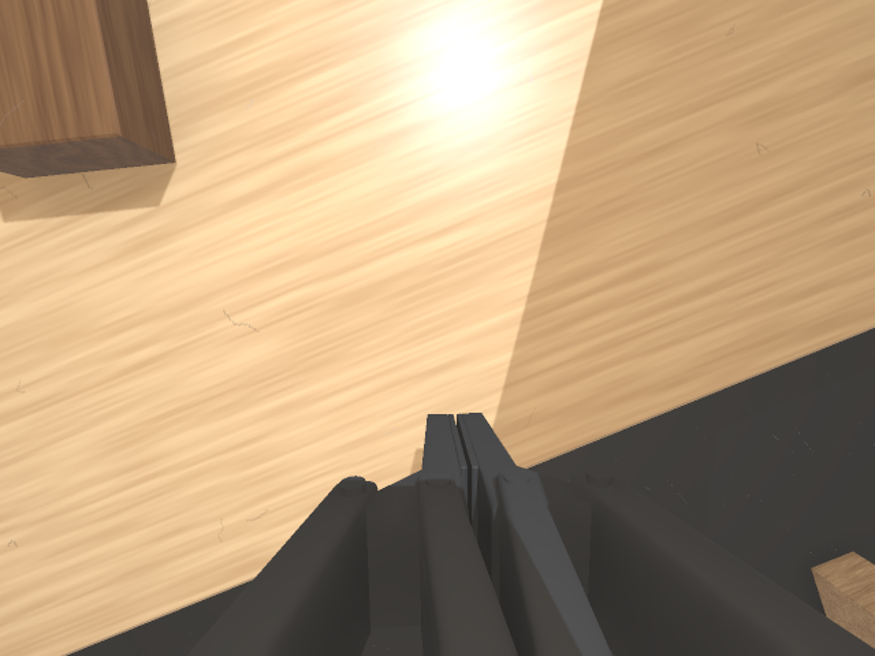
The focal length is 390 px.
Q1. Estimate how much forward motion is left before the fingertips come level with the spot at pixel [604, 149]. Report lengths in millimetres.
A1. 33 millimetres

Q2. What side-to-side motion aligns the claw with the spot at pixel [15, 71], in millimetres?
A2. Left: 118 millimetres

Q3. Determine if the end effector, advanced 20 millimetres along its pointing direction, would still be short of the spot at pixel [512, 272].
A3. Yes

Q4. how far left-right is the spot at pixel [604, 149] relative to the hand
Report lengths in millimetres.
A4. Right: 55 millimetres

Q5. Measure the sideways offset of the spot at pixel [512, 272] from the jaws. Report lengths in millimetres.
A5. Right: 23 millimetres

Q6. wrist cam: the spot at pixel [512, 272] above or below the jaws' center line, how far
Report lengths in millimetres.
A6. Up: 51 millimetres

